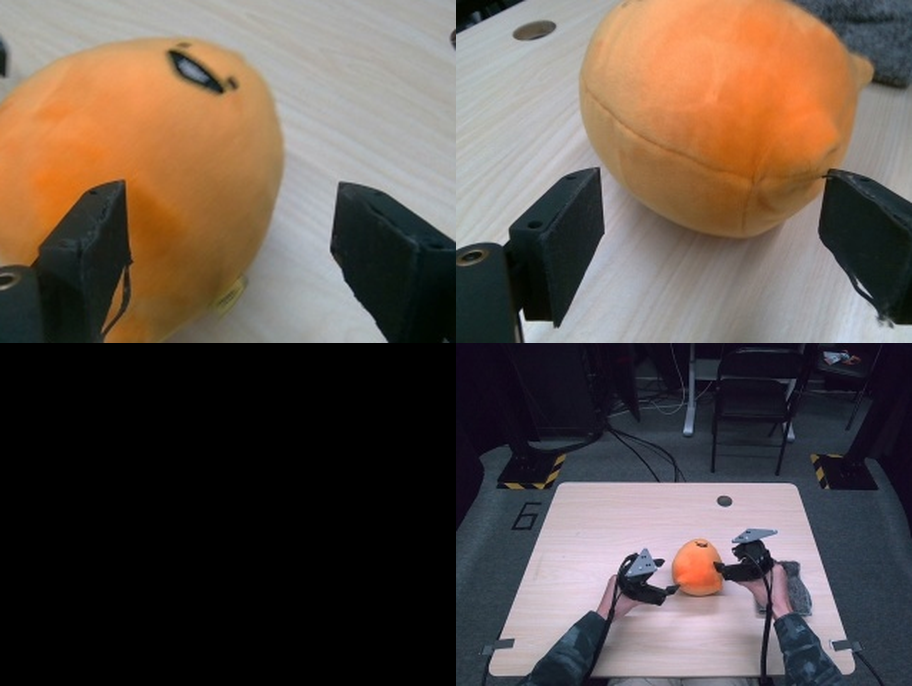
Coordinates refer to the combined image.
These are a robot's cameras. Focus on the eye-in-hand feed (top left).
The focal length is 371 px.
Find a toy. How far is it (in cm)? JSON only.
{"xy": [119, 166], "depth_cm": 10.3}
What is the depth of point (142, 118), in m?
0.109
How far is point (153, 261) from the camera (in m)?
0.116
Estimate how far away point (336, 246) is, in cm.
9.7
